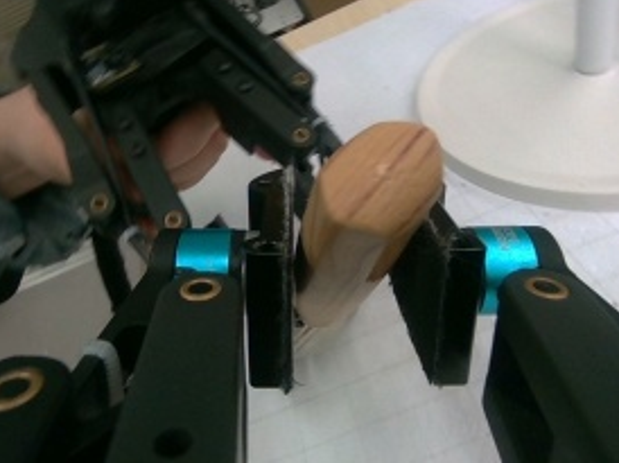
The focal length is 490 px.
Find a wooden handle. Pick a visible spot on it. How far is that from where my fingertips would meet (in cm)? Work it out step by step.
Where the fingertips would meet: pixel (330, 219), depth: about 11.2 cm
Wooden handle: pixel (376, 190), depth: about 7.8 cm
Ahead = object depth - fingertip depth = 7.8 - 11.2 = -3.4 cm
Right of the fingertips: about 0.5 cm
Down from the fingertips: about -0.7 cm
Total distance = sqrt(ahead^2 + right^2 + down^2) = sqrt((-3.4)^2 + 0.5^2 + (-0.7)^2) = 3.5 cm
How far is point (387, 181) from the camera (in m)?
0.078
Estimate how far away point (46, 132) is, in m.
0.199
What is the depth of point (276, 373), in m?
0.085
